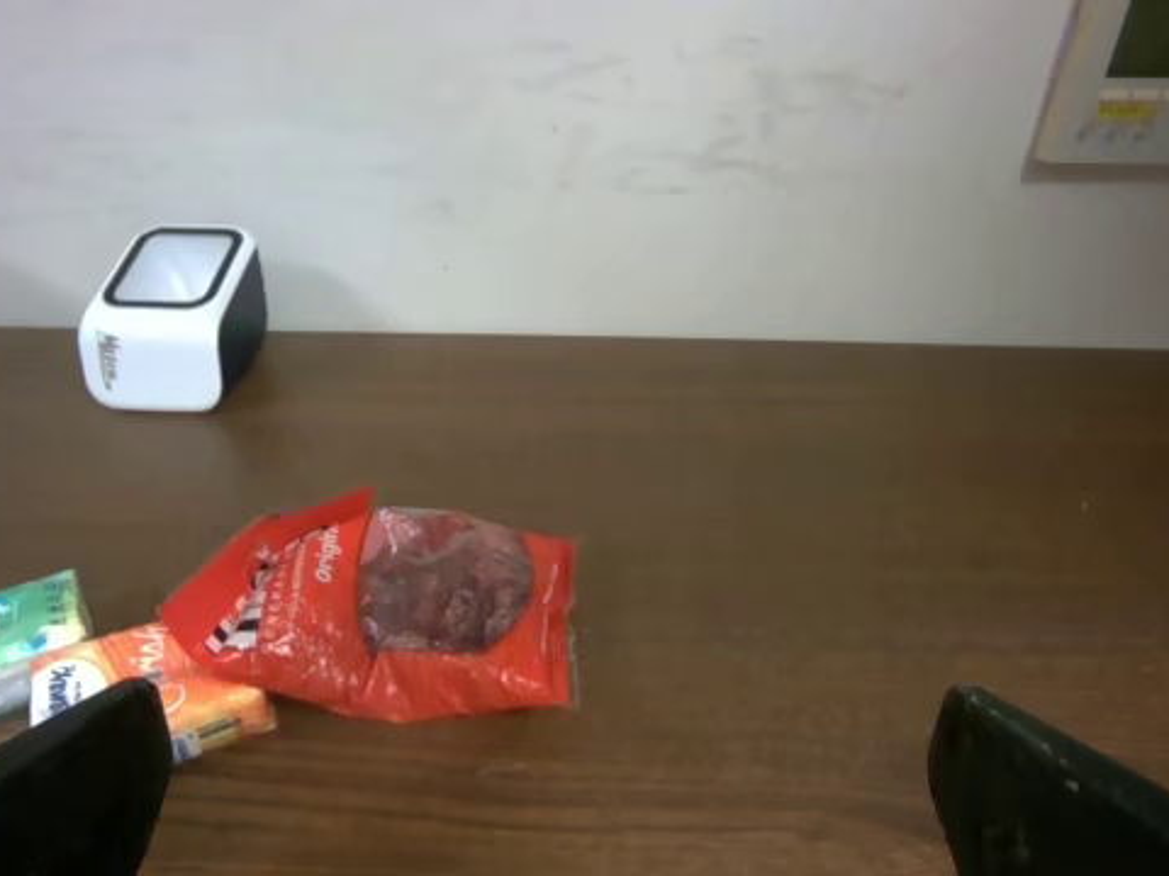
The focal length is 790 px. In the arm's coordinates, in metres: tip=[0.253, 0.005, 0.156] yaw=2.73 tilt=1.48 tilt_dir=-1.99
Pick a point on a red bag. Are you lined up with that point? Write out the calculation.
Red bag: pixel (383, 607)
Spot straight below the gripper: below the picture
Gap right in the picture ≈ -0.063 m
Gap up in the picture ≈ 0.170 m
Picture right, in the arm's axes = (cos(yaw), sin(yaw)) = (cos(2.73), sin(2.73)) = (-0.916, 0.400)
Picture up, in the arm's axes = (-sin(yaw), cos(yaw)) = (-0.400, -0.916)
Move = gap right × picture right + gap up × picture up = -0.063 × (-0.916, 0.400) + 0.170 × (-0.400, -0.916) = (-0.010, -0.181) m
Target = tip + move = (0.253, 0.005) + (-0.010, -0.181) = (0.243, -0.176) m
Distance to move = √((-0.010)² + (-0.181)²) = 0.181 m
Lined up (within 0.02 m)? 0.181 ≥ 0.02, so no
